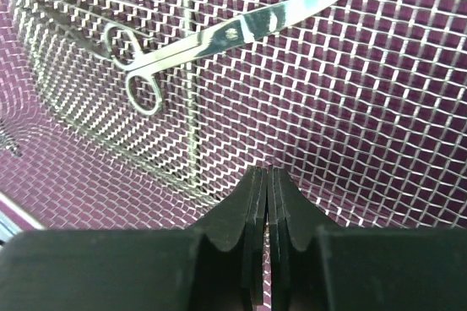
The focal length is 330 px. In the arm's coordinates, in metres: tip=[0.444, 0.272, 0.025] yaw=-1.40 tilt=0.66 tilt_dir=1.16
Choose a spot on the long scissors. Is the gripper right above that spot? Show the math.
Long scissors: at (248, 27)
Spot straight below the gripper: (274, 157)
Offset right in the picture ≈ -0.013 m
Offset up in the picture ≈ 0.059 m
Picture right, in the arm's axes = (cos(yaw), sin(yaw)) = (cos(-1.40), sin(-1.40)) = (0.170, -0.985)
Picture up, in the arm's axes = (-sin(yaw), cos(yaw)) = (0.985, 0.170)
Move = offset right * picture right + offset up * picture up = -0.013 * (0.170, -0.985) + 0.059 * (0.985, 0.170) = (0.056, 0.023) m
Target = tip + move = (0.444, 0.272) + (0.056, 0.023) = (0.500, 0.295) m
Length of the move = sqrt(0.056^2 + 0.023^2) = 0.061 m
Lined up (within 0.02 m)? 0.061 >= 0.02, so no
